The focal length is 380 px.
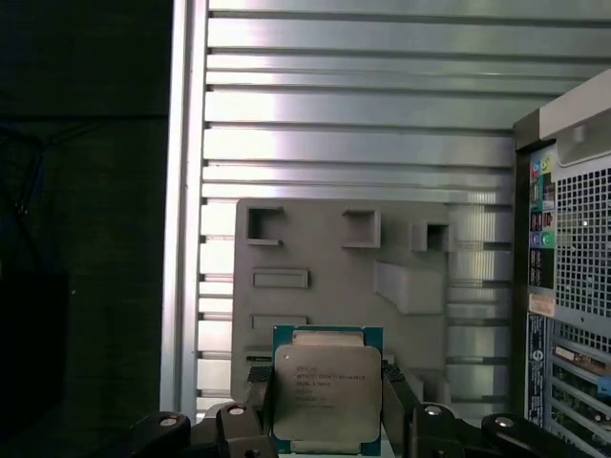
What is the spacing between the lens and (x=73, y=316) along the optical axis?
1.22 meters

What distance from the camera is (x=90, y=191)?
1.24 meters

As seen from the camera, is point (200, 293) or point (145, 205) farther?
point (145, 205)

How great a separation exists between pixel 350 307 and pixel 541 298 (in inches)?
7.05

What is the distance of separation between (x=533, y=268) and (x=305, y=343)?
1.017ft

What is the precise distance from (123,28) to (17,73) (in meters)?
0.38

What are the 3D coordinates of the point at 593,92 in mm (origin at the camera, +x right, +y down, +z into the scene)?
(214, -104, 277)

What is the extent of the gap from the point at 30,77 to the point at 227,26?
1220mm

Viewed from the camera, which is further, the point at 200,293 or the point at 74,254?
the point at 74,254

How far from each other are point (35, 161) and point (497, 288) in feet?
4.26

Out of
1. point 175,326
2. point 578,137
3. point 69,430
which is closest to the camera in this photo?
point 578,137

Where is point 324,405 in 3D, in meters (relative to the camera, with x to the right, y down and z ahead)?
(0.008, 0.068, 0.150)

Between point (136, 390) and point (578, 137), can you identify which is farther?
point (136, 390)

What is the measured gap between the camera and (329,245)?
0.39 m

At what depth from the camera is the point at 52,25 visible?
1.25 meters

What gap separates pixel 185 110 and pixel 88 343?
111.5 cm

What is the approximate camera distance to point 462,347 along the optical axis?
39.0 centimetres

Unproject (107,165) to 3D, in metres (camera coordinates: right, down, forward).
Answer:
(-0.646, -0.222, 1.239)

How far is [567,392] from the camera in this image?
33.9 cm

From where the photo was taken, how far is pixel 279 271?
37.6 centimetres

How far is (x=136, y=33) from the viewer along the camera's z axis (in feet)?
4.08

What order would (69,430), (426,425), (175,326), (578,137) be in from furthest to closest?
(69,430)
(175,326)
(578,137)
(426,425)

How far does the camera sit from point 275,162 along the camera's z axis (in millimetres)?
397
